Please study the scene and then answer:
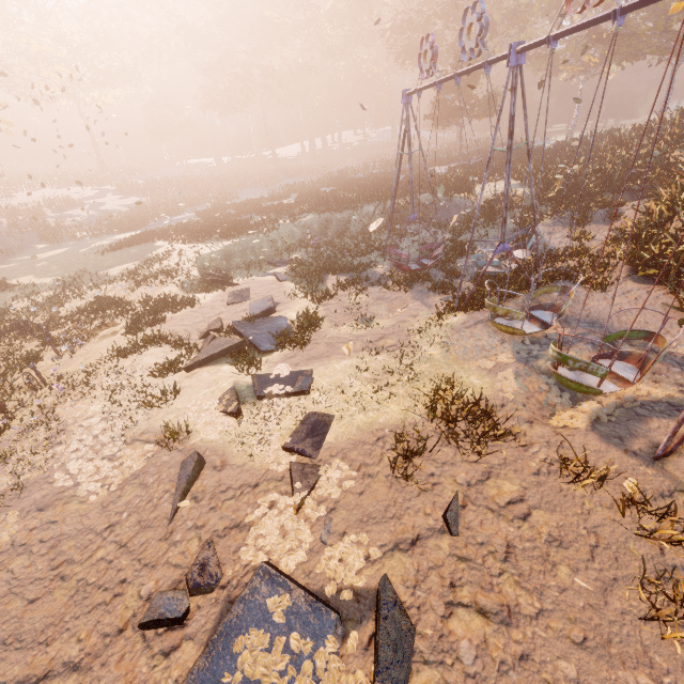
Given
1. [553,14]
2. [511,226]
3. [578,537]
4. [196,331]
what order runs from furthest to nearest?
[553,14], [511,226], [196,331], [578,537]

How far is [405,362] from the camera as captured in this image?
8641 millimetres

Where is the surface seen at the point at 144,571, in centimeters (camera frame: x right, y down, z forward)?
(-298, 346, 517)

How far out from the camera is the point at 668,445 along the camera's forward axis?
520 centimetres

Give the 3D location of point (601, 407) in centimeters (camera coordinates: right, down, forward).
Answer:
(524, 133, 692)

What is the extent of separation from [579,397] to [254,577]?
282 inches

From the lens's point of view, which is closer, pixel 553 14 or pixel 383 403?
pixel 383 403

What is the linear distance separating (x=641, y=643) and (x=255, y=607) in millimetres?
4345

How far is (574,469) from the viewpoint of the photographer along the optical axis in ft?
17.2

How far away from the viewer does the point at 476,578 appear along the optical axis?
4.38m

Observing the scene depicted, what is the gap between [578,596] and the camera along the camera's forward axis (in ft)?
13.3

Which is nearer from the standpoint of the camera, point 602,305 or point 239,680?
point 239,680

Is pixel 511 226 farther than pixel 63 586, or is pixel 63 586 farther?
pixel 511 226

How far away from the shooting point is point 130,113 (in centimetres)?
7019

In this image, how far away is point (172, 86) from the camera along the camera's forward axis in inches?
2265

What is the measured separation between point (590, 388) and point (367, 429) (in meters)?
4.22

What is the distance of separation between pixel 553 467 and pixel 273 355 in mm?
7251

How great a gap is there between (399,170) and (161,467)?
47.1 ft

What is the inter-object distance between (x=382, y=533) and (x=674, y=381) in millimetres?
6839

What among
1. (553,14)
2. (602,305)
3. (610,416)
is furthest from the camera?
(553,14)

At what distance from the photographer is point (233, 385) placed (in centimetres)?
905

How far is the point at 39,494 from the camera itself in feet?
21.0

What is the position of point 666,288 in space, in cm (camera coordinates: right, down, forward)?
(920, -153, 970)
